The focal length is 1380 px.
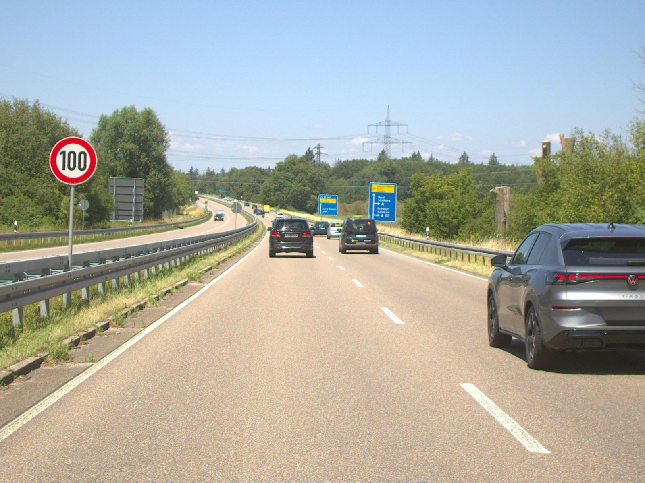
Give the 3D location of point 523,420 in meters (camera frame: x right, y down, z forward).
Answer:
(1.55, 1.37, 10.69)

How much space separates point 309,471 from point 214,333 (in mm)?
10705

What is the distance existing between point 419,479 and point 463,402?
3607 millimetres

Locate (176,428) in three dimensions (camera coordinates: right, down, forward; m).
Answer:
(-1.08, 1.38, 10.20)

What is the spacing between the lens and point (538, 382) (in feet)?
43.6

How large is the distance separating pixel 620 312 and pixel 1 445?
19.8 ft

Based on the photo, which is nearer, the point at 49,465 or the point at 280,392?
the point at 49,465

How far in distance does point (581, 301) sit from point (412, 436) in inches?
144

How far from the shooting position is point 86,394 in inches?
479

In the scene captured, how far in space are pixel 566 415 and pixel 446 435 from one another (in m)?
1.44

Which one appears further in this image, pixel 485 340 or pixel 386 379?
pixel 485 340

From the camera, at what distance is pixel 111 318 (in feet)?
64.3

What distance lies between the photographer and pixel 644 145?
154ft

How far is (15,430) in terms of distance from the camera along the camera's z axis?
396 inches

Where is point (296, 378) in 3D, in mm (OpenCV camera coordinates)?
(-253, 1331, 13455)

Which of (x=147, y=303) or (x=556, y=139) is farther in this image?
(x=556, y=139)

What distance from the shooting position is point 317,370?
1415cm

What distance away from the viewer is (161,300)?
24957 millimetres

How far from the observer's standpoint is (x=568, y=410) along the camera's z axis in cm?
1135

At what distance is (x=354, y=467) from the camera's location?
8.56 m

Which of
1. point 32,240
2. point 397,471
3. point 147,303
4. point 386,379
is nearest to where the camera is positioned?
point 397,471

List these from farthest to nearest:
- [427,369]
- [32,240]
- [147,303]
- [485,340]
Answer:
[32,240] > [147,303] > [485,340] > [427,369]

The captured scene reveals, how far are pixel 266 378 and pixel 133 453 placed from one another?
14.6ft
